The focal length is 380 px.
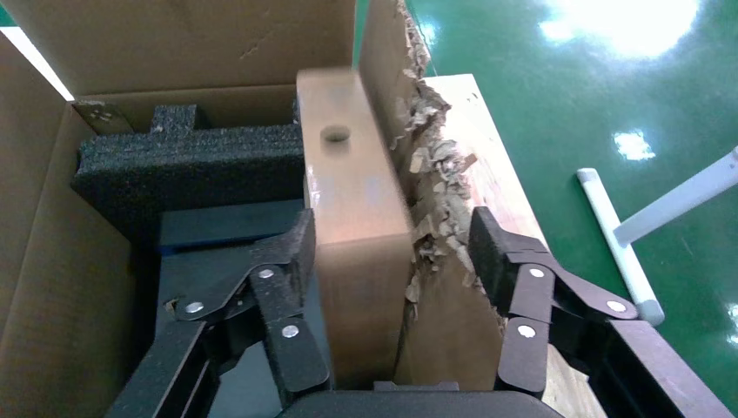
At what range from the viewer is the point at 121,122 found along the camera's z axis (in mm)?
403

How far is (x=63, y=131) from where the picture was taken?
13.75 inches

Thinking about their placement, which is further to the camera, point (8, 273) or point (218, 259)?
point (218, 259)

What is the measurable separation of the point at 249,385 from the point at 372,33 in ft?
1.150

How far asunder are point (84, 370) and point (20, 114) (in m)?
0.221

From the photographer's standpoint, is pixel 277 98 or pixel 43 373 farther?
pixel 277 98

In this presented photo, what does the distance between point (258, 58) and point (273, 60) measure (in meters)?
0.015

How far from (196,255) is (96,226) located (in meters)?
0.099

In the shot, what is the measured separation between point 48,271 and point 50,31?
0.653ft

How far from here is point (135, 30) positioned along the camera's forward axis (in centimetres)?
32.6

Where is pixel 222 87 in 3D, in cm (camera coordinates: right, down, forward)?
(-15.5, -13.1, 39.4)

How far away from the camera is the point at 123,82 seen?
1.208 feet

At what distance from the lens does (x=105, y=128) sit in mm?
404

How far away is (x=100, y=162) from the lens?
0.342 meters

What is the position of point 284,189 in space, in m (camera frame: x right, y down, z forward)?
(-0.096, -0.026, 0.420)

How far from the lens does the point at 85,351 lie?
33.2 centimetres

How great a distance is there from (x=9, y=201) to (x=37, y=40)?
145mm

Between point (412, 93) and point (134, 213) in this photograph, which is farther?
point (134, 213)

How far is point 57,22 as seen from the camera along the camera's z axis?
30.9 centimetres

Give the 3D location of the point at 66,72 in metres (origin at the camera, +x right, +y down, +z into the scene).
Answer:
(-0.282, -0.130, 0.347)

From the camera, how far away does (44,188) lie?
314 millimetres
